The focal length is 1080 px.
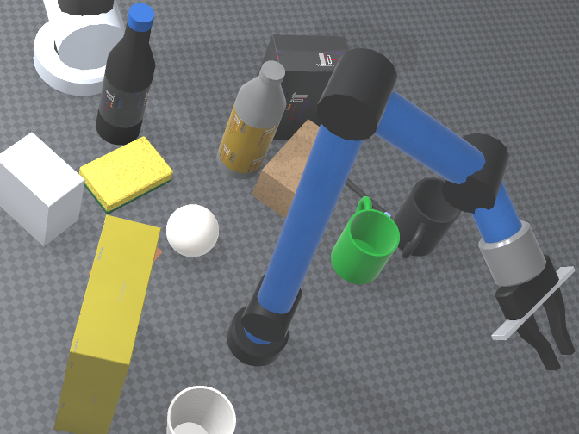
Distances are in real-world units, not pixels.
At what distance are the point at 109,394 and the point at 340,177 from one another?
34.2 cm

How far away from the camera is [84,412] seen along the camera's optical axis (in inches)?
46.30

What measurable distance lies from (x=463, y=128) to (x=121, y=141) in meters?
0.519

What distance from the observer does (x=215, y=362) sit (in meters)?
1.321

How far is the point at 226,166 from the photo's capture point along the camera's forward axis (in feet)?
4.790

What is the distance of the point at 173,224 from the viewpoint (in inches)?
53.00

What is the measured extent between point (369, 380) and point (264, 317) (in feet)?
0.662

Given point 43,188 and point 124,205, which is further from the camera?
point 124,205

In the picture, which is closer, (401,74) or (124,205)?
(124,205)

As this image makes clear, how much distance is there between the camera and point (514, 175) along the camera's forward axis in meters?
1.602

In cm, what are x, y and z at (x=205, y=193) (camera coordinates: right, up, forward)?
(-11.2, 3.2, 144.5)

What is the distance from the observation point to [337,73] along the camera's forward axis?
3.065 ft

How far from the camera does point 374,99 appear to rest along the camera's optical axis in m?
0.917

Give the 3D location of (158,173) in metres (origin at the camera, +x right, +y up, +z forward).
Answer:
(-0.171, 0.057, 1.414)

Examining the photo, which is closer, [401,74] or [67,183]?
[67,183]

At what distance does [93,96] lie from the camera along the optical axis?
1482mm

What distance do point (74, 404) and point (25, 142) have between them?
1.101 ft
